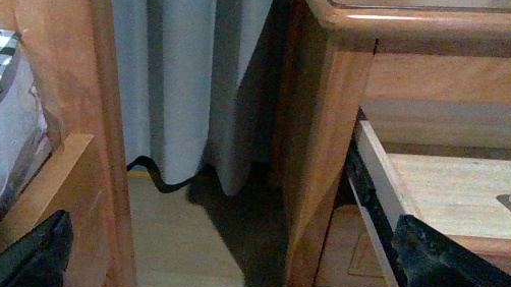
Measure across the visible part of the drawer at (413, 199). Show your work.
Actual size ≈ 13.5 cm
Edges: (357, 199), (507, 199)
Apparent size = 507 - 357 = 150 px
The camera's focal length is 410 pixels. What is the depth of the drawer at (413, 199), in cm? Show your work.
Depth = focal length × actual size / apparent size = 410 × 13.5 / 150 = 36.9 cm
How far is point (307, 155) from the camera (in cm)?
48.1
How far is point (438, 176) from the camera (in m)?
0.401
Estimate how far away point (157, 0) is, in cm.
71.4
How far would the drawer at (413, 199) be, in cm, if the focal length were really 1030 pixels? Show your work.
Depth = focal length × actual size / apparent size = 1030 × 13.5 / 150 = 92.7 cm
